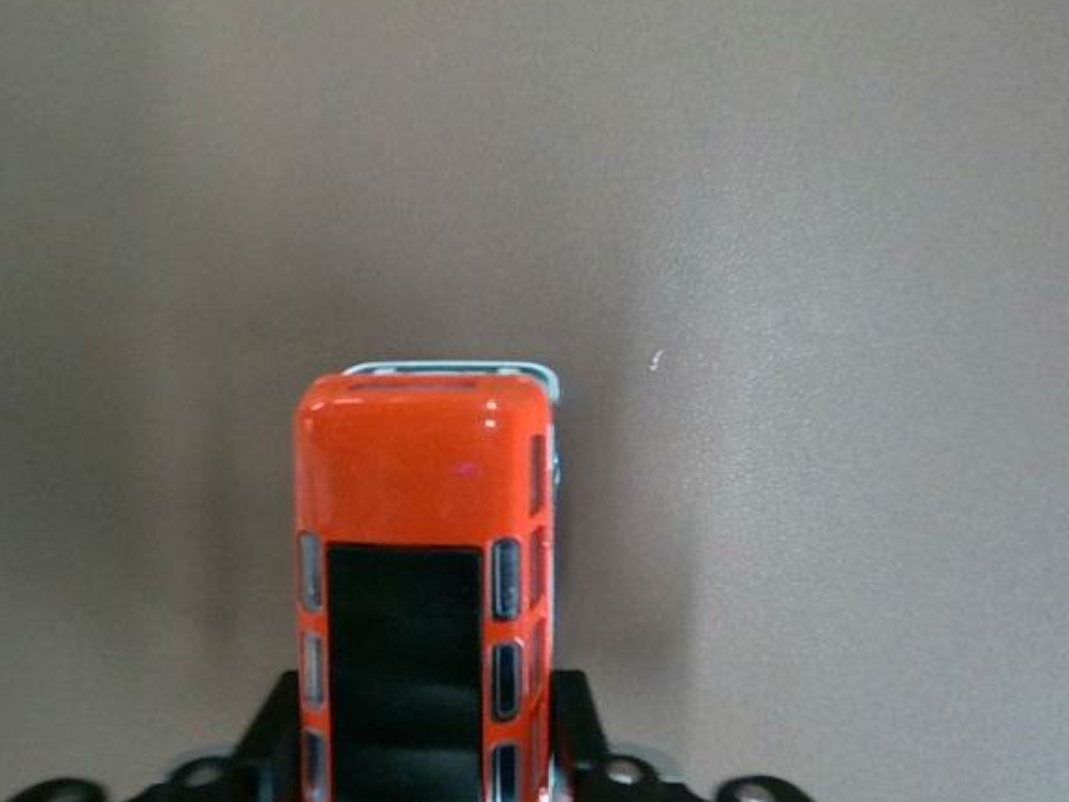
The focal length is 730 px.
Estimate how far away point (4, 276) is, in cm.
18.6
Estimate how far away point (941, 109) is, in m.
0.152
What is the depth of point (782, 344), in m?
0.161
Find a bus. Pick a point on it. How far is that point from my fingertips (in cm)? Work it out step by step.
Where the fingertips would meet: at (432, 706), depth ~ 16.4 cm
Bus: at (424, 461), depth ~ 12.5 cm
Ahead = object depth - fingertip depth = 12.5 - 16.4 = -3.9 cm
Right of the fingertips ~ 0.1 cm
Down from the fingertips ~ -5.7 cm
Distance = sqrt(ahead**2 + right**2 + down**2) = sqrt((-3.9)**2 + 0.1**2 + (-5.7)**2) = 6.9 cm
